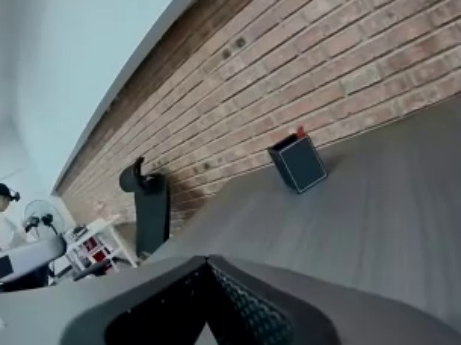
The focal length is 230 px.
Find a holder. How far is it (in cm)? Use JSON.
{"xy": [298, 165], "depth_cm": 50.7}
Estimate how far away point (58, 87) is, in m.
1.481
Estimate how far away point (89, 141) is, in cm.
178.2
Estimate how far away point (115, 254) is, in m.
1.663
